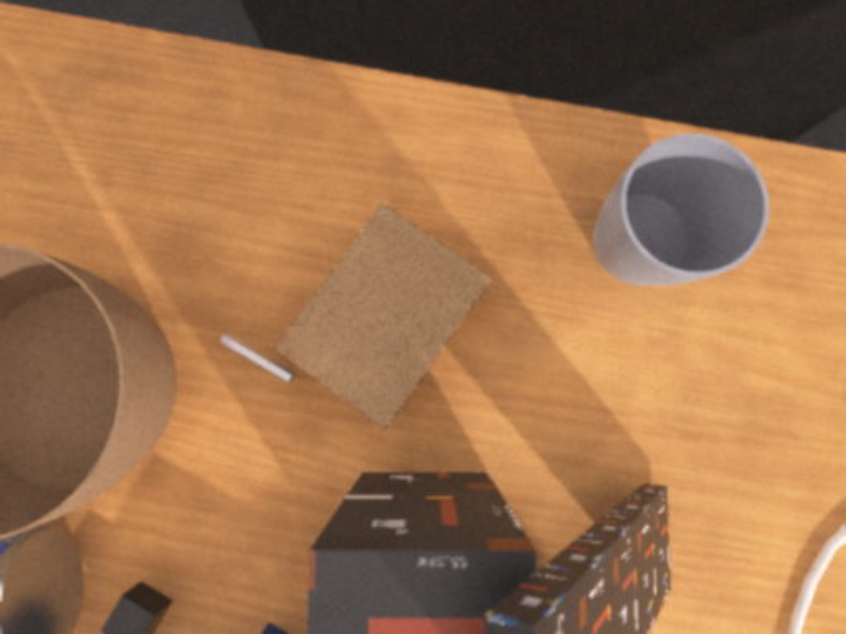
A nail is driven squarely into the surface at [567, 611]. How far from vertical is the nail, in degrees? 60
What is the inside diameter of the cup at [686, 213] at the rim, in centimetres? 8
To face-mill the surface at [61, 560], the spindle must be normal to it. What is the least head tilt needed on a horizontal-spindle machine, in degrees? 0
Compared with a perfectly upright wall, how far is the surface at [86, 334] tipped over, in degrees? 90
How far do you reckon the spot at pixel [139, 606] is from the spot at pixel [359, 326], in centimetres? 23
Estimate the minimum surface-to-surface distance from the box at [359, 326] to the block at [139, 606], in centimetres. 18
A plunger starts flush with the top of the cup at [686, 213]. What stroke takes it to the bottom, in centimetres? 8
